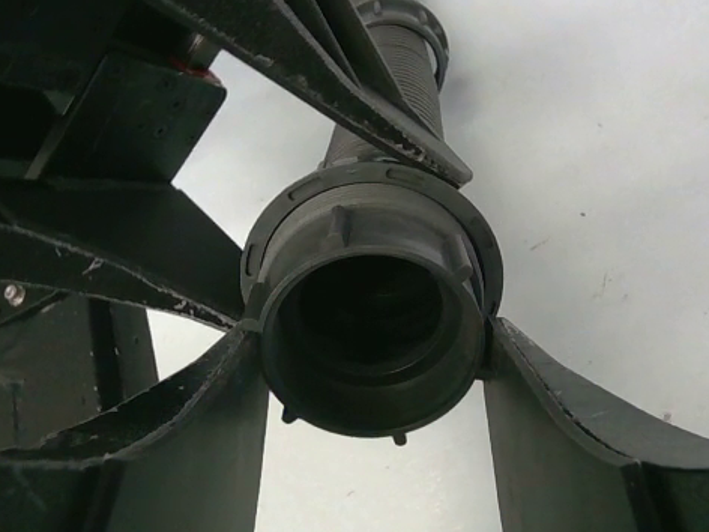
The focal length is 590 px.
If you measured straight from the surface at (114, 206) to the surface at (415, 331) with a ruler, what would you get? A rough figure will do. approximately 10 cm
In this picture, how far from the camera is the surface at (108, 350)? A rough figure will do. approximately 39 cm
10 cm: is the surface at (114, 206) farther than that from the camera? yes
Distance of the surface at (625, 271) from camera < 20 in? yes
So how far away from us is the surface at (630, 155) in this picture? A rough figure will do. approximately 31 cm
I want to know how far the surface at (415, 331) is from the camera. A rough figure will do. approximately 17 cm
